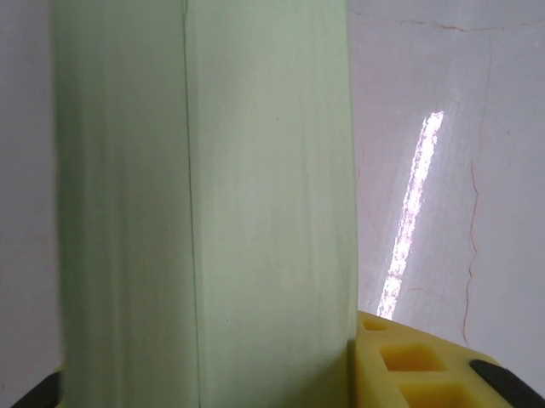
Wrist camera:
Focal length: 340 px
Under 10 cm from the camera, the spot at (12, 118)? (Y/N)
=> N
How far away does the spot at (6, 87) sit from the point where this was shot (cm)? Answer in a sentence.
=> The spot at (6, 87) appears at a camera distance of 16.6 cm.
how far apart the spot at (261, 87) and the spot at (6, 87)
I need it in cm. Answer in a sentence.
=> As the crow flies, the spot at (261, 87) to the spot at (6, 87) is 16.9 cm.
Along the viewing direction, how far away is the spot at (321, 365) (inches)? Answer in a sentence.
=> In camera coordinates, the spot at (321, 365) has a depth of 2.6 in.
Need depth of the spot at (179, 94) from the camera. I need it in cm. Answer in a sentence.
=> The spot at (179, 94) lies at roughly 6.0 cm from the camera.
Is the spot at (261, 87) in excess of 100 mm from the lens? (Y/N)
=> N
